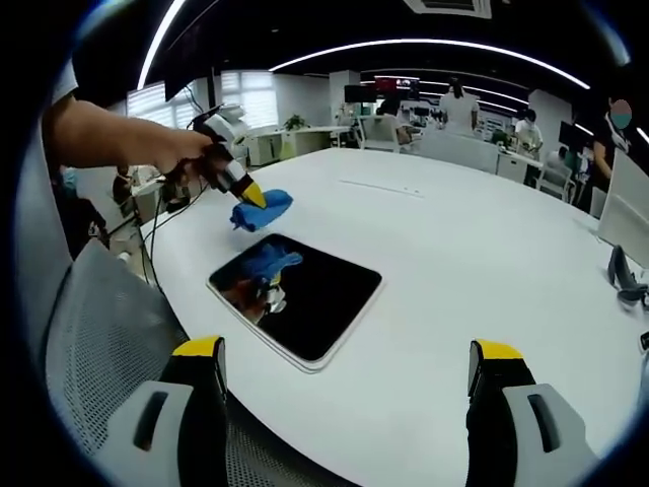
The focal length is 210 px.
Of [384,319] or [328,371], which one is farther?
[384,319]

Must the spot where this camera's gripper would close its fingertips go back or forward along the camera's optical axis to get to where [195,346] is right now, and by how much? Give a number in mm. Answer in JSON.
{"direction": "back", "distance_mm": 44}

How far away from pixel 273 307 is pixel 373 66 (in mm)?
5961

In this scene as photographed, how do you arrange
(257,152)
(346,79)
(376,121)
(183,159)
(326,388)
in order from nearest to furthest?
(326,388) < (183,159) < (376,121) < (257,152) < (346,79)

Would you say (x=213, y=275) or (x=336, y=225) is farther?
(x=336, y=225)

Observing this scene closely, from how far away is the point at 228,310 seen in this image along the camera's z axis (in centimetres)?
24.7

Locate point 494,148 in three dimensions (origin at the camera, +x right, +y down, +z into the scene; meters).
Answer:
(0.949, -0.564, 0.870)

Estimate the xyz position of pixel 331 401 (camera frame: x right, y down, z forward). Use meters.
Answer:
(0.001, 0.142, 0.159)

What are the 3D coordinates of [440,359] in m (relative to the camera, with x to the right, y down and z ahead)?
(0.117, 0.120, 0.181)

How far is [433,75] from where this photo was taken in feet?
11.31

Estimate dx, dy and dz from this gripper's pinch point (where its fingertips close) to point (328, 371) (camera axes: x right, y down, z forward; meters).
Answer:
(-0.014, 0.068, 0.057)

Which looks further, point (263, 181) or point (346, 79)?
point (346, 79)

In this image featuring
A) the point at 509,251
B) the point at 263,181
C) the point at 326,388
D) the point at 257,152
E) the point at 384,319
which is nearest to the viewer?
the point at 326,388

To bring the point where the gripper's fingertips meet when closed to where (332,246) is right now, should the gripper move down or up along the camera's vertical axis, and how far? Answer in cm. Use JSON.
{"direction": "up", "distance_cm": 5.5}

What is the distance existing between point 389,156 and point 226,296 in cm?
95.6

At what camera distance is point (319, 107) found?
515.8cm

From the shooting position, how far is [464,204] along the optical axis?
1.622 ft

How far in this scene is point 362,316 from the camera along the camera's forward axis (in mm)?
239

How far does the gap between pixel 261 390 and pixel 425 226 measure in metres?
0.39

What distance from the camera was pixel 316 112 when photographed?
5.16 metres

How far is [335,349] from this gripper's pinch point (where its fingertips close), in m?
0.09

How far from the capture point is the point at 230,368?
182 millimetres

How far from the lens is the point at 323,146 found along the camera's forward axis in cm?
375.0

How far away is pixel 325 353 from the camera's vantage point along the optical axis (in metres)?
0.20

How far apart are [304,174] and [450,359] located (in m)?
0.69

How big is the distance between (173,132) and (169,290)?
0.831 ft

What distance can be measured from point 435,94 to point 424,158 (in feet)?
15.16
